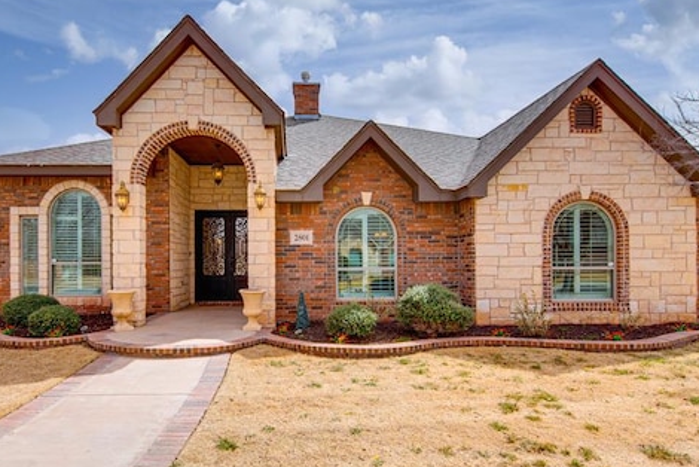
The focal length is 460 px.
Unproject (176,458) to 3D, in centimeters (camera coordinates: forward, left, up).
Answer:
(361, 141, -184)

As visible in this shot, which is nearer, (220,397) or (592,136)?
(220,397)

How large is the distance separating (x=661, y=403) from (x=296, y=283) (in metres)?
6.45

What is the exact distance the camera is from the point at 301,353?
24.1ft

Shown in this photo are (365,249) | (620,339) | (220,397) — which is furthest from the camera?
(365,249)

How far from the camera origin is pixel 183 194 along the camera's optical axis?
11.8 meters

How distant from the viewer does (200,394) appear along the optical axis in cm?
526

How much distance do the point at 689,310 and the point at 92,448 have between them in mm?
10556

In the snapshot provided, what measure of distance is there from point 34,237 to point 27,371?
5.28 metres

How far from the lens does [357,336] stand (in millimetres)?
7842

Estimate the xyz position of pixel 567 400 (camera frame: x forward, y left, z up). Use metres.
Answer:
(5.15, -2.47, -1.91)

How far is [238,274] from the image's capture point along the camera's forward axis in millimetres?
12667

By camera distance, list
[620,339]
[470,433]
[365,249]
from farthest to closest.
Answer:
[365,249] > [620,339] > [470,433]

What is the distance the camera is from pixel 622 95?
29.6ft

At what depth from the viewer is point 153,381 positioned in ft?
19.1

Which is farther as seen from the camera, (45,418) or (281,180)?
(281,180)

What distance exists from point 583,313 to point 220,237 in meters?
9.15

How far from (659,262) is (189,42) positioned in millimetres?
10205

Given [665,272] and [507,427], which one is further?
[665,272]

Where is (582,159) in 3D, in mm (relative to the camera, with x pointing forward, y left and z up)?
(9307, -4652, 1460)

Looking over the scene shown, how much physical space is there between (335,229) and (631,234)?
5947 mm

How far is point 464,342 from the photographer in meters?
7.88

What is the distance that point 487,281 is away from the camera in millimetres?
9106
